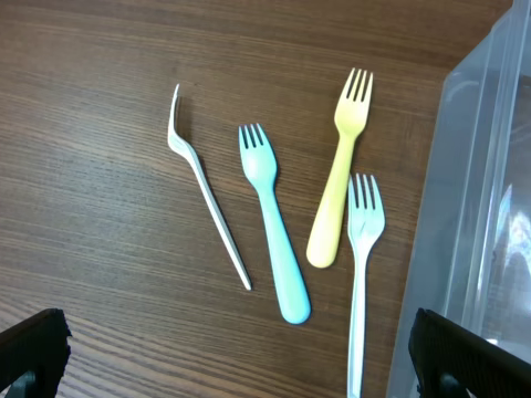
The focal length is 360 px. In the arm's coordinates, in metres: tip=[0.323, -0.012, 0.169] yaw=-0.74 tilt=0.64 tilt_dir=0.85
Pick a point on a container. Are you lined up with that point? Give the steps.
Container: pixel (501, 275)
Going straight down, the gripper lands at: (243, 288)
Error right in the image ≈ 0.195 m
Error up in the image ≈ 0.009 m
Image right, in the arm's axes = (cos(yaw), sin(yaw)) = (cos(-0.74), sin(-0.74)) = (0.738, -0.674)
Image up, in the arm's axes = (-sin(yaw), cos(yaw)) = (0.674, 0.738)
Move = error right · image right + error up · image up = 0.195 · (0.738, -0.674) + 0.009 · (0.674, 0.738) = (0.150, -0.125) m
New position = tip + move = (0.323, -0.012) + (0.150, -0.125) = (0.473, -0.137) m
Length of the move = √(0.150² + (-0.125)²) = 0.195 m
Lined up (within 0.02 m)? 0.195 ≥ 0.02, so no
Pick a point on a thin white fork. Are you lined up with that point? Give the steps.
Thin white fork: pixel (366, 215)
Going straight down, the gripper lands at: (243, 288)
Error right in the image ≈ 0.091 m
Error up in the image ≈ 0.053 m
Image right, in the arm's axes = (cos(yaw), sin(yaw)) = (cos(-0.74), sin(-0.74)) = (0.738, -0.674)
Image up, in the arm's axes = (-sin(yaw), cos(yaw)) = (0.674, 0.738)
Move = error right · image right + error up · image up = 0.091 · (0.738, -0.674) + 0.053 · (0.674, 0.738) = (0.103, -0.022) m
New position = tip + move = (0.323, -0.012) + (0.103, -0.022) = (0.426, -0.034) m
Length of the move = √(0.103² + (-0.022)²) = 0.105 m
Lined up (within 0.02 m)? 0.105 ≥ 0.02, so no
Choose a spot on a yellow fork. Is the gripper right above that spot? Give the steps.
Yellow fork: pixel (354, 103)
Going straight down, the gripper lands at: (243, 288)
Error right in the image ≈ 0.089 m
Error up in the image ≈ 0.145 m
Image right, in the arm's axes = (cos(yaw), sin(yaw)) = (cos(-0.74), sin(-0.74)) = (0.738, -0.674)
Image up, in the arm's axes = (-sin(yaw), cos(yaw)) = (0.674, 0.738)
Move = error right · image right + error up · image up = 0.089 · (0.738, -0.674) + 0.145 · (0.674, 0.738) = (0.163, 0.047) m
New position = tip + move = (0.323, -0.012) + (0.163, 0.047) = (0.486, 0.035) m
Length of the move = √(0.163² + 0.047²) = 0.170 m
Lined up (within 0.02 m)? 0.170 ≥ 0.02, so no
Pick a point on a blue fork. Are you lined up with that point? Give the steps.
Blue fork: pixel (256, 148)
Going straight down, the gripper lands at: (243, 288)
Error right in the image ≈ 0.010 m
Error up in the image ≈ 0.105 m
Image right, in the arm's axes = (cos(yaw), sin(yaw)) = (cos(-0.74), sin(-0.74)) = (0.738, -0.674)
Image up, in the arm's axes = (-sin(yaw), cos(yaw)) = (0.674, 0.738)
Move = error right · image right + error up · image up = 0.010 · (0.738, -0.674) + 0.105 · (0.674, 0.738) = (0.078, 0.071) m
New position = tip + move = (0.323, -0.012) + (0.078, 0.071) = (0.401, 0.059) m
Length of the move = √(0.078² + 0.071²) = 0.105 m
Lined up (within 0.02 m)? 0.105 ≥ 0.02, so no
